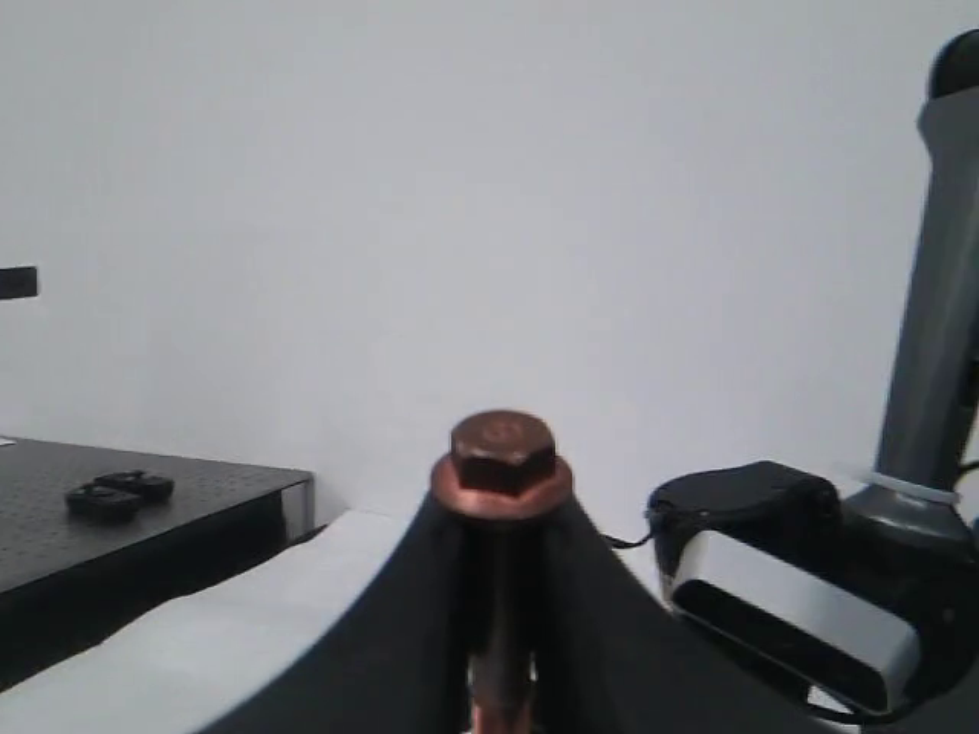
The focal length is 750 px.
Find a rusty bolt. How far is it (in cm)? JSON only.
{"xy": [505, 451], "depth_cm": 9.4}
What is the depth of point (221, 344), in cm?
105.2
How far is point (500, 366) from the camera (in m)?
0.896
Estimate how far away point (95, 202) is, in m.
1.103
